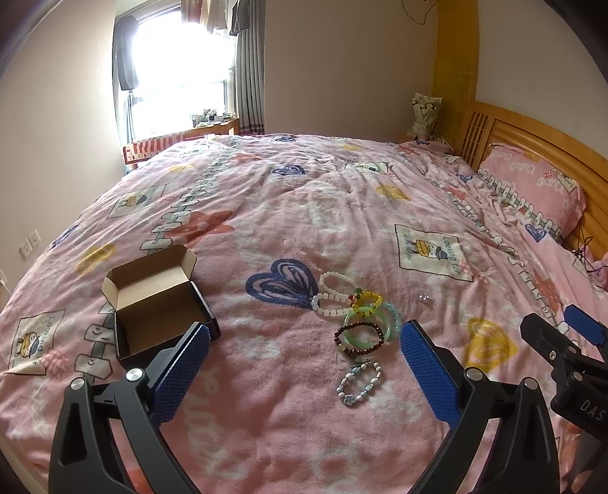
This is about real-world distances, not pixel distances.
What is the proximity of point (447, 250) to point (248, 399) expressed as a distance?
1.705 ft

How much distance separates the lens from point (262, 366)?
0.28 m

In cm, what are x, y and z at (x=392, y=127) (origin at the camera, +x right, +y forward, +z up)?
(77.4, 180.6, 106.6)

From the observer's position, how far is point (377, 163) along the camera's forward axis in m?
0.99

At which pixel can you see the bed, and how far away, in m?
[305,197], 0.671 m

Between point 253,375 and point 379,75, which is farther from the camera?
point 379,75

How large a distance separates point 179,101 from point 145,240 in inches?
103.99

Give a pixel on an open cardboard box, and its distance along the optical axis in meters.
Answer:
[158, 304], 0.315 meters

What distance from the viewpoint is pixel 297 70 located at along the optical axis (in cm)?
157.3

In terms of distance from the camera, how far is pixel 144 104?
2.05 m

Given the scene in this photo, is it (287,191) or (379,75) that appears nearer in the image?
(287,191)

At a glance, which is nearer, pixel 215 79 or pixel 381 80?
pixel 381 80

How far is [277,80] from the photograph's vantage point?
64.09 inches

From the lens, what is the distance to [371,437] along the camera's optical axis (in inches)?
7.84

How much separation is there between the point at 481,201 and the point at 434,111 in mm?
1131

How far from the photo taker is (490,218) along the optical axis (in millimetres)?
681

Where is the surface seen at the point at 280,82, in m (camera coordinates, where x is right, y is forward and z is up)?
(-0.194, 1.638, 1.387)

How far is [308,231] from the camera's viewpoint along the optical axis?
524mm

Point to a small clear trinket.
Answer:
(423, 297)

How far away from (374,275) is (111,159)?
2304 mm
